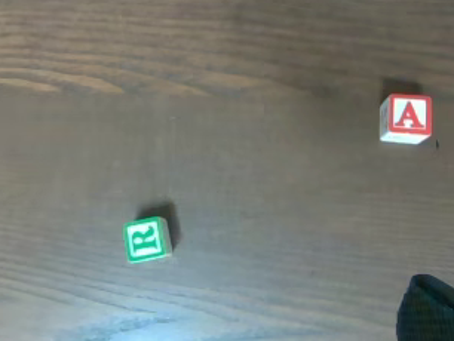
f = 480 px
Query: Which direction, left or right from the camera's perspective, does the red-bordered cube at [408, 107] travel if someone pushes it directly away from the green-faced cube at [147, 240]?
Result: right
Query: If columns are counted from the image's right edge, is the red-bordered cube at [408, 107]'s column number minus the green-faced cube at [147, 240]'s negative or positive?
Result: negative
